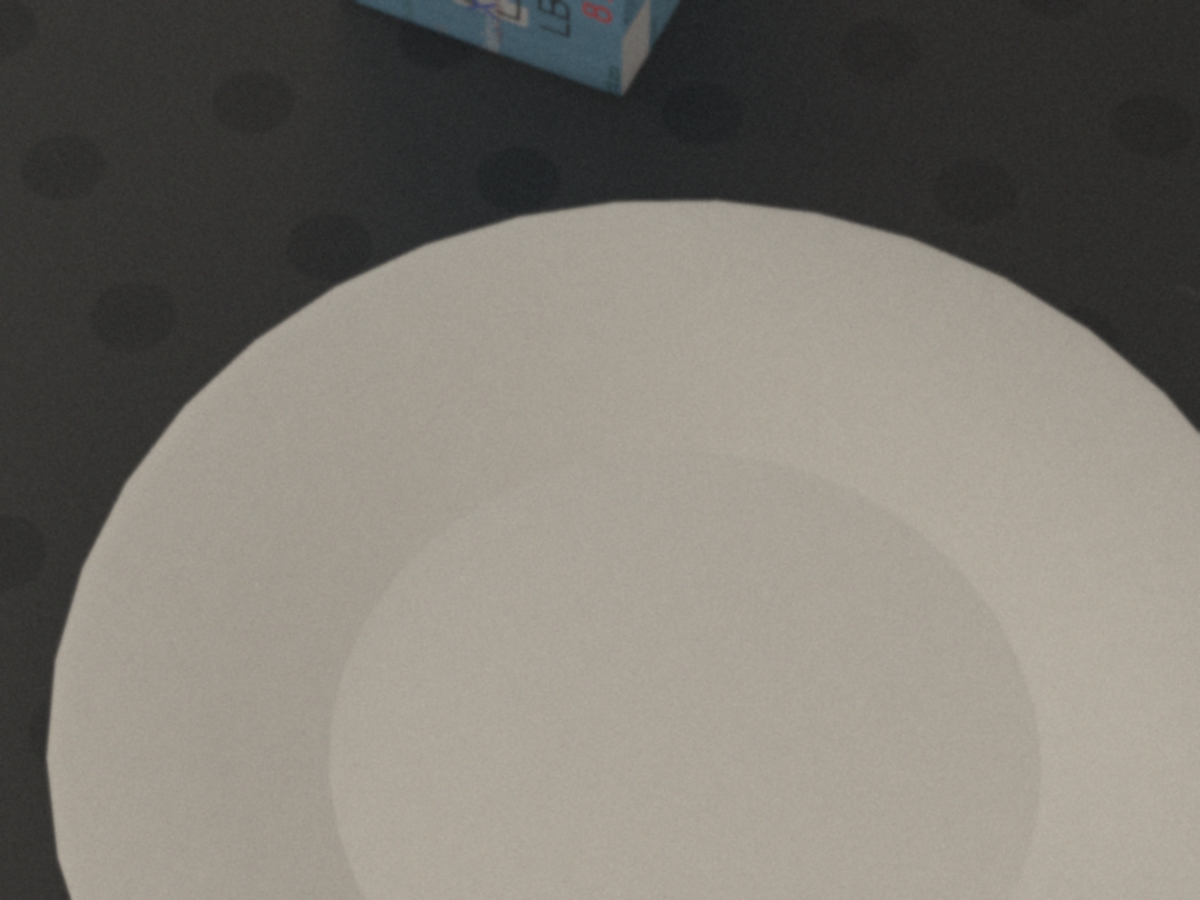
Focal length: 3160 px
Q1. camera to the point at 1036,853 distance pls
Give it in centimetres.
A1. 54.7

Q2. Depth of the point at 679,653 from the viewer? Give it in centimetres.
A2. 57.0

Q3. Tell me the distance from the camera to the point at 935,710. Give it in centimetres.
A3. 56.4

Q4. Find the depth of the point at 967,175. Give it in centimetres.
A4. 63.7

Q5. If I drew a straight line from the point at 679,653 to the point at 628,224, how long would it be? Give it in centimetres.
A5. 8.8

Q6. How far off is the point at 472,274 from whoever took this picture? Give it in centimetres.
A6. 60.0

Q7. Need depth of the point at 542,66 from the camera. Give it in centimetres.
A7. 65.1

